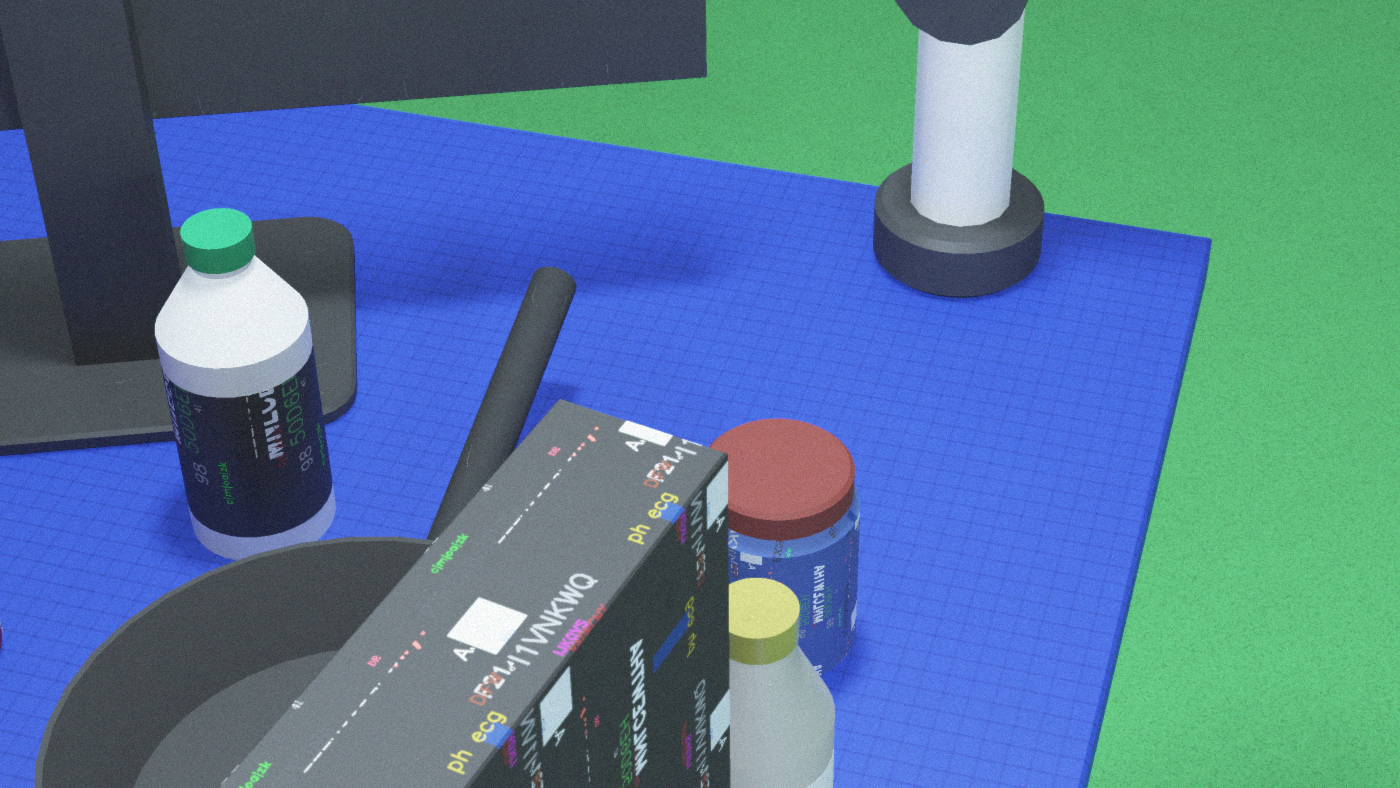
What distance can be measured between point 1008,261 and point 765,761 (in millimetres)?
459

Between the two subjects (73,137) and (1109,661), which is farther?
(73,137)

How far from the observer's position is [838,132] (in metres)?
2.56

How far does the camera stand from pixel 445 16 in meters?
1.15

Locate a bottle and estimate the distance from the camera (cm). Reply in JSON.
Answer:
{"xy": [775, 694], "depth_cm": 85.8}

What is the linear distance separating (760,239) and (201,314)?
36.2cm

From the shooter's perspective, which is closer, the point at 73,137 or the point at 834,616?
the point at 834,616

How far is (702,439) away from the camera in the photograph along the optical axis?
118.3 cm

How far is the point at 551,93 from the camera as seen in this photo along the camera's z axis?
262.1 centimetres

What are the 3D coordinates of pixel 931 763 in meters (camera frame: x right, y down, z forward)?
(0.096, 0.153, 1.021)

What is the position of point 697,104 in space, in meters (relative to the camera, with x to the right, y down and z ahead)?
(-0.003, -0.306, 2.600)

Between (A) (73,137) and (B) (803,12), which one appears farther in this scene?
(B) (803,12)

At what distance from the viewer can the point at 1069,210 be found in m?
2.44

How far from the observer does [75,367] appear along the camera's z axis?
121.7cm

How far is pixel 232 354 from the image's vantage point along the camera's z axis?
104.9 cm

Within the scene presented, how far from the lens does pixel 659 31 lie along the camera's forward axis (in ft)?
3.83

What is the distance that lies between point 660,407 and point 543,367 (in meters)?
0.09

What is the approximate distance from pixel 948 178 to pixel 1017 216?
47 millimetres
